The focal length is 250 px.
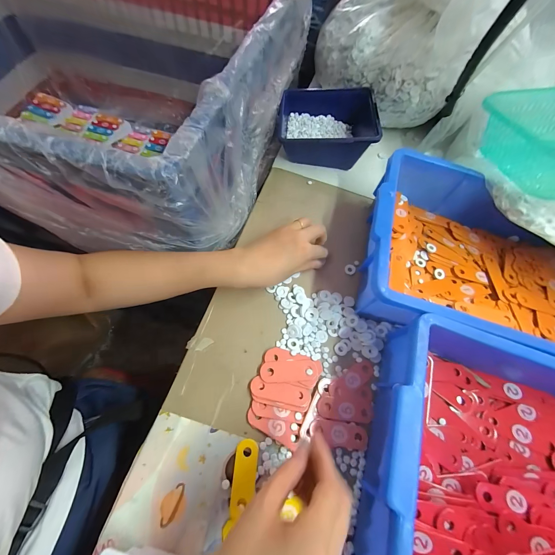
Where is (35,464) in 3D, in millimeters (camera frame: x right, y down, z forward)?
(-232, 179, 237)

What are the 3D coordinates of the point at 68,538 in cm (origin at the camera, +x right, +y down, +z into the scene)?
(-20.2, 25.2, 23.9)

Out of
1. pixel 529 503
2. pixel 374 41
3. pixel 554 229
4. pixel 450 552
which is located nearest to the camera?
pixel 450 552

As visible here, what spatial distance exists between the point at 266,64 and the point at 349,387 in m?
0.493

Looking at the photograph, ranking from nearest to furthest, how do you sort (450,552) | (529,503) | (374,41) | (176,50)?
(450,552), (529,503), (374,41), (176,50)

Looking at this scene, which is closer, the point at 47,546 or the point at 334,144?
the point at 47,546

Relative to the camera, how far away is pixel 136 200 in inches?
10.20

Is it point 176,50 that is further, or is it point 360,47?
point 176,50

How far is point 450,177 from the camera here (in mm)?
367

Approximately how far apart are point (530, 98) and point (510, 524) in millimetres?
510

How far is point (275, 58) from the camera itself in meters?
0.424

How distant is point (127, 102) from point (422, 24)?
0.836 meters

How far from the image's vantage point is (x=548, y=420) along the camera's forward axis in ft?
0.948

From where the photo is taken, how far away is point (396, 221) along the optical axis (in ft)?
1.230

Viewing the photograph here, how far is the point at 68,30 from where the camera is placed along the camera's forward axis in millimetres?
652

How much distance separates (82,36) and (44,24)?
0.084 metres

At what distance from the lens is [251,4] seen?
545 millimetres

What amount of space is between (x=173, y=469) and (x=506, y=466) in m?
0.354

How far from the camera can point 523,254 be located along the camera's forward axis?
39.3 centimetres

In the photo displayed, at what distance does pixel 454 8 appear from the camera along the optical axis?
13.15 inches

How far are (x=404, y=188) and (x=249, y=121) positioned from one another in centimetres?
27.3

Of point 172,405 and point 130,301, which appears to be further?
point 130,301

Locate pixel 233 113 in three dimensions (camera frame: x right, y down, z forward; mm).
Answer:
(-53, -195, 294)
